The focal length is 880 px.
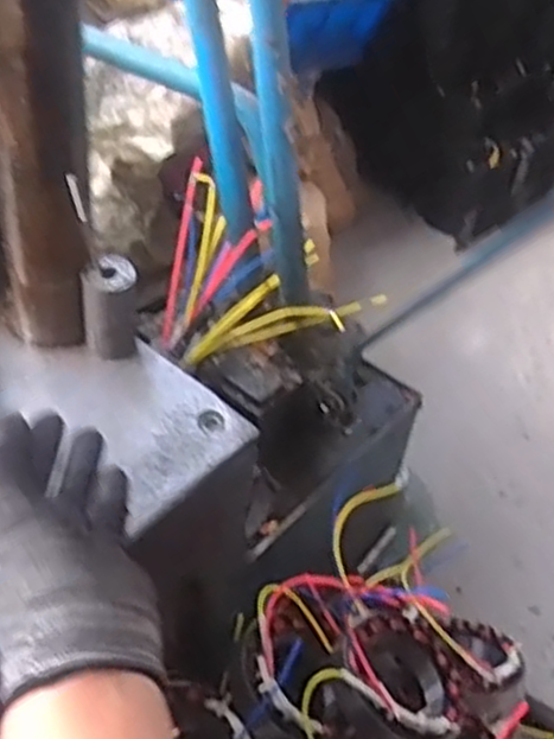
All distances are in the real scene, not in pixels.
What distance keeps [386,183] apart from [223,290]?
82.7cm

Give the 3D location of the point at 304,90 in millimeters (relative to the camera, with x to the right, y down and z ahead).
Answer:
(40, -410, 1277)

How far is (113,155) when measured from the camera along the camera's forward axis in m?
0.828

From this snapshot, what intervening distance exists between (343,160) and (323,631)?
36.45 inches

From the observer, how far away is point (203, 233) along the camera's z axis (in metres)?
0.796

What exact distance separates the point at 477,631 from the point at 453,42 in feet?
2.985

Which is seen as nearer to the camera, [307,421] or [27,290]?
[27,290]

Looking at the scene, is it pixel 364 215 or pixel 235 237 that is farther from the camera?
pixel 364 215

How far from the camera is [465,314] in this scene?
1.369m

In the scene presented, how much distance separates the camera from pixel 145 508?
0.570 metres

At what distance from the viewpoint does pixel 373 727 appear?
725mm

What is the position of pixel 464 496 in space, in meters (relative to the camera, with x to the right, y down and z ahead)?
(0.235, 0.159, 1.137)

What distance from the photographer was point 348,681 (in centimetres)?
71.7

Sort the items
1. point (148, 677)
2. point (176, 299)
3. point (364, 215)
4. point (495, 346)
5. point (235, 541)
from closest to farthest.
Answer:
point (148, 677), point (235, 541), point (176, 299), point (495, 346), point (364, 215)

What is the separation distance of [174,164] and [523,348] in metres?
0.700

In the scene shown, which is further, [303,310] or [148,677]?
[303,310]

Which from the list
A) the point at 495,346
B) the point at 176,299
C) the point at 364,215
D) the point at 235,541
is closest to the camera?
the point at 235,541

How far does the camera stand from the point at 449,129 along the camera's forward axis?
4.758ft

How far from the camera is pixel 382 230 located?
4.942ft

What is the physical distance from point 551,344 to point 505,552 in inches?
16.31

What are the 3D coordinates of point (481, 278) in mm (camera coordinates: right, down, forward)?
(325, -148, 1429)

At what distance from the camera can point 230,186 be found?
0.733m

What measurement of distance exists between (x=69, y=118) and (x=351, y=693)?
499 millimetres
